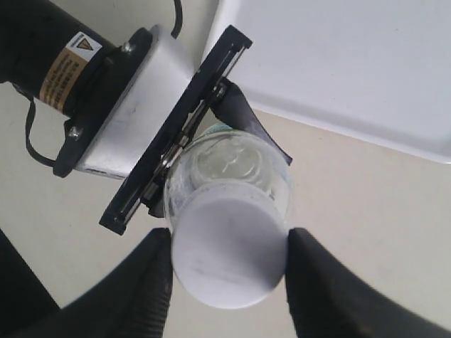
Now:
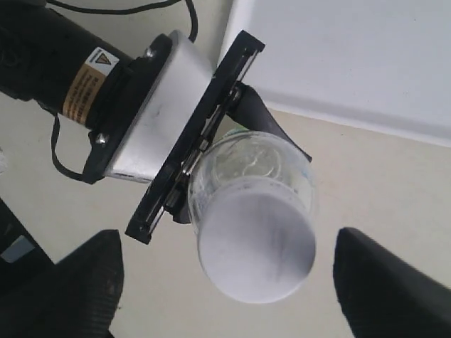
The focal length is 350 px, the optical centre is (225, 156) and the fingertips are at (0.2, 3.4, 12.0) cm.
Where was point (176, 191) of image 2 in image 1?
[153, 184]
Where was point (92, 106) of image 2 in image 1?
[71, 92]
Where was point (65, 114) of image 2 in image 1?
[42, 98]
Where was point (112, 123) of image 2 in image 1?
[87, 116]
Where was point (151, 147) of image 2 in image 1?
[125, 144]
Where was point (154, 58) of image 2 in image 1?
[133, 53]
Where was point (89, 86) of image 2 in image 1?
[68, 71]
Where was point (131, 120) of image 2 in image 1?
[106, 116]
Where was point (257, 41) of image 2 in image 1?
[244, 37]
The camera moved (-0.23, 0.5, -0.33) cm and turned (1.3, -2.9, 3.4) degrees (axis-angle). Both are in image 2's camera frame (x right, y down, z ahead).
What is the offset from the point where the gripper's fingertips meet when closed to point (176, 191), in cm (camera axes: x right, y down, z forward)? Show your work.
In image 1: (153, 184)
Lens distortion: small
With the camera's turn undone = (153, 184) rotated by (-1.3, 2.9, -3.4) degrees = (173, 195)
Disparity in y = 195 - 191 = 4 px, too small to triangulate
Estimated depth ≈ 26.0 cm
Right of the camera = (x - centre x) · depth / focal length = (176 - 225) · 26.0 / 350 = -3.6 cm
Down from the camera = (y - centre y) · depth / focal length = (191 - 156) · 26.0 / 350 = 2.6 cm
From the fingertips = (right, down, depth) - fingertips = (-3.6, 2.6, 26.0) - (0.2, 3.4, 12.0) = (-3.8, -0.8, 14.0) cm
Between the fingers? no
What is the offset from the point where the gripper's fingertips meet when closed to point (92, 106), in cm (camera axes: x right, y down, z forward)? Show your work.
In image 1: (71, 92)
Lens distortion: small
With the camera's turn undone = (71, 92) rotated by (-1.3, 2.9, -3.4) degrees = (89, 110)
Disparity in y = 110 - 106 = 4 px, too small to triangulate
Estimated depth ≈ 22.1 cm
Right of the camera = (x - centre x) · depth / focal length = (92 - 225) · 22.1 / 350 = -8.4 cm
Down from the camera = (y - centre y) · depth / focal length = (106 - 156) · 22.1 / 350 = -3.2 cm
From the fingertips = (right, down, depth) - fingertips = (-8.4, -3.2, 22.1) - (0.2, 3.4, 12.0) = (-8.6, -6.6, 10.1) cm
Between the fingers? no
